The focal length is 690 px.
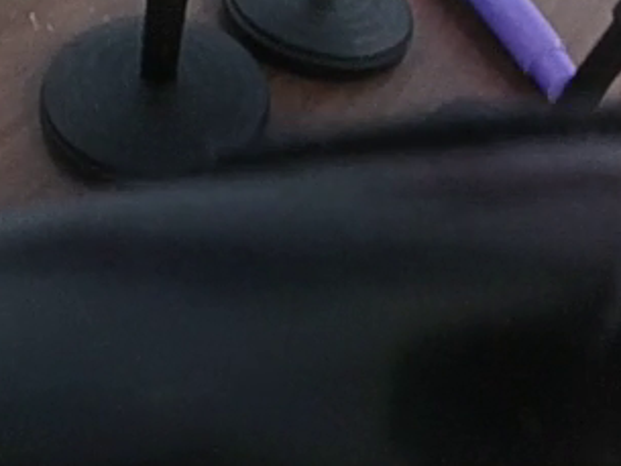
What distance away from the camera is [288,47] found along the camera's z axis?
13.74 inches

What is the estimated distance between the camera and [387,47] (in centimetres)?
36.7

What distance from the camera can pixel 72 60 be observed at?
308 millimetres

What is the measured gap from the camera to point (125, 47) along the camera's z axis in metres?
0.318

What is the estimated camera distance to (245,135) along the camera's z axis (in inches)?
12.01

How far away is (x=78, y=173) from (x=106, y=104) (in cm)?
3.4

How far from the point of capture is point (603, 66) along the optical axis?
265 millimetres

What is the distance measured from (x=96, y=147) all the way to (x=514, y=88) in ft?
0.810

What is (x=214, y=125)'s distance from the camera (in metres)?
0.303

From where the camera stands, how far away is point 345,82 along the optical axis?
1.189 feet

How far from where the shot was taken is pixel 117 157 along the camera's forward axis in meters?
0.283

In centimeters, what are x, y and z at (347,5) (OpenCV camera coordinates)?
(1.9, -12.9, 37.4)

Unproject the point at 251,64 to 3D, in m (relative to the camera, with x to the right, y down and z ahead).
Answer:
(-0.030, -0.083, 0.332)

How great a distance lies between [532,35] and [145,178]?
25.0 cm

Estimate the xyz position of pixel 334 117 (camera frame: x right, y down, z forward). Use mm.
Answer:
(12, -59, 345)
